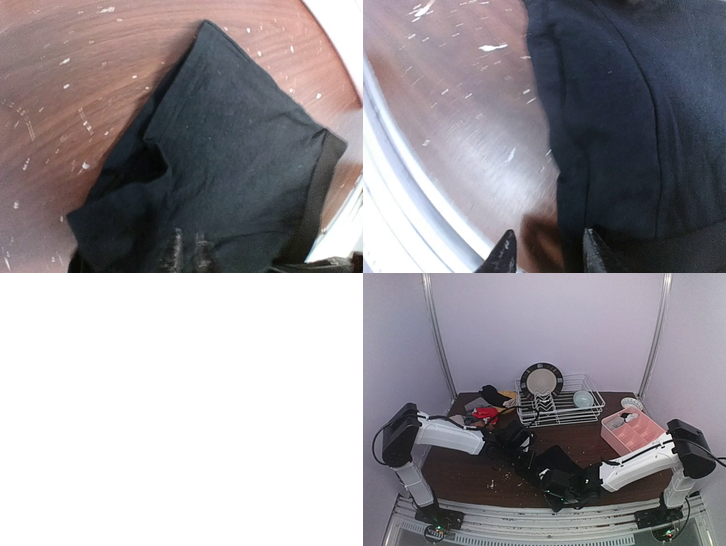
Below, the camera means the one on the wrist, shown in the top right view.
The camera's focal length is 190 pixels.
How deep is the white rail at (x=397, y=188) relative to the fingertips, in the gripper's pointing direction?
1 inch
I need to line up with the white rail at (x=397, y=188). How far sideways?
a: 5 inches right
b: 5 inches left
b
